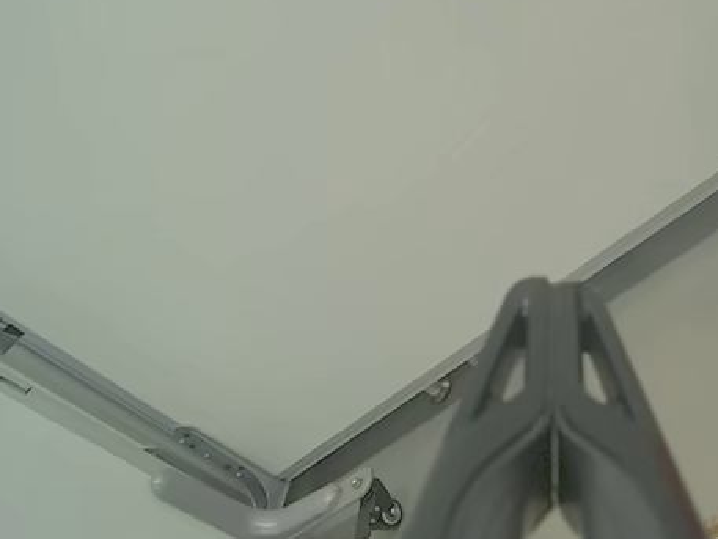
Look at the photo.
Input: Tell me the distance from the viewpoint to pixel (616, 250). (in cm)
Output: 91.0 cm
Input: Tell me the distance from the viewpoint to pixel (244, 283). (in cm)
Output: 104.0 cm
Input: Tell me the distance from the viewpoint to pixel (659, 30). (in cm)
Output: 75.7 cm
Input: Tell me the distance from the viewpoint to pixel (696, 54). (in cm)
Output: 76.1 cm
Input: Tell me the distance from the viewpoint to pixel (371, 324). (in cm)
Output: 104.2 cm
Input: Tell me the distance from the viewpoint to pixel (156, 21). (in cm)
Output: 86.2 cm
